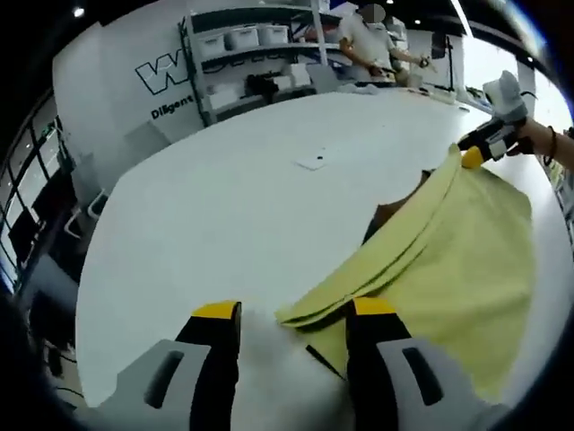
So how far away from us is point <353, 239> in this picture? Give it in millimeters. Approx. 164 millimeters
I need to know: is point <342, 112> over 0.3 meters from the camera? Yes
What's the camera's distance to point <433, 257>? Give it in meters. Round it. Approx. 0.13 meters
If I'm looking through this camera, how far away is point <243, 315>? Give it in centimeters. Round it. Approx. 13 centimeters
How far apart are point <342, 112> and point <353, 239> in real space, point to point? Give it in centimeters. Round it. Approx. 48 centimeters
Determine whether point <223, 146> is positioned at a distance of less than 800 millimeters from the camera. Yes
